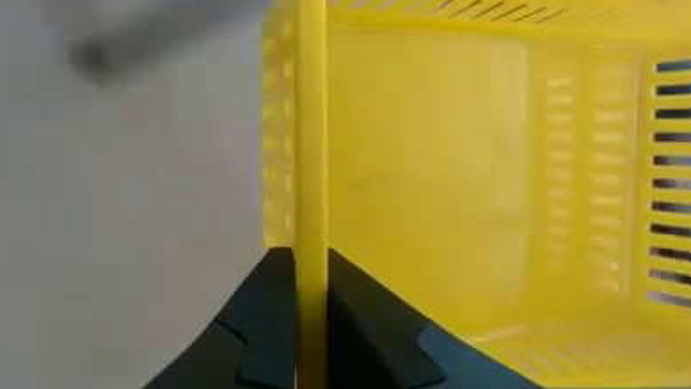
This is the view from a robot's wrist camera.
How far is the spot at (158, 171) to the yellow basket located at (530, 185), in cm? About 15.9 centimeters.
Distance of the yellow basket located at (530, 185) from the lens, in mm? About 220 millimeters from the camera.
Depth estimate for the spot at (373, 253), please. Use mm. Depth: 195 millimeters.
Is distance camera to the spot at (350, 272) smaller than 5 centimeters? No
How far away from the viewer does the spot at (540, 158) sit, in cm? 22.1 centimeters.
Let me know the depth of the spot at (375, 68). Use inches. Approximately 7.5 inches.
